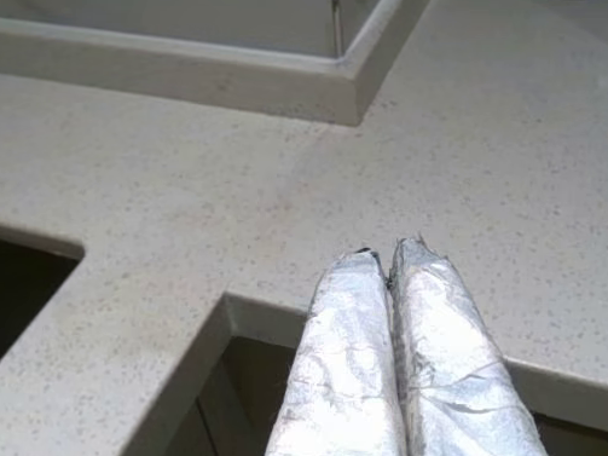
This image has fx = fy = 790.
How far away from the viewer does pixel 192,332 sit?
45.1 cm.
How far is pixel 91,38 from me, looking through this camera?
63.6 cm.
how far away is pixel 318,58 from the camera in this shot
58.0 cm.
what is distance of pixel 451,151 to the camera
55.8 cm.
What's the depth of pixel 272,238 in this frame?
50.5 cm.
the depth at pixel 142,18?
61.6 cm.
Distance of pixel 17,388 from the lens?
42.9 cm.
